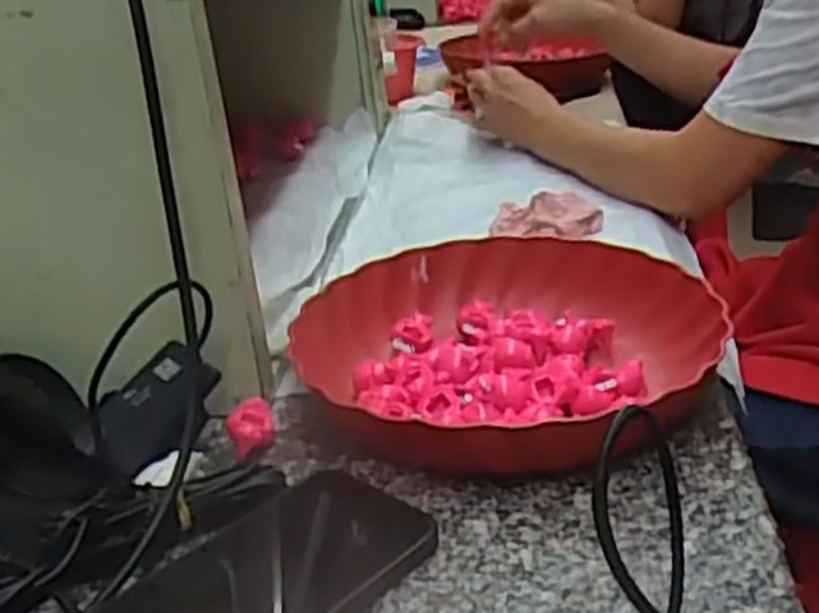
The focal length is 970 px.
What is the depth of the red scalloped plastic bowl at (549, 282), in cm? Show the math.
Edges: (287, 355), (723, 355)
Actual size ≈ 26.4 cm
Size in the image = 723 - 287 = 436 px
Distance from the camera = focal length · actual size / size in the image = 970 · 26.4 / 436 = 58.7 cm
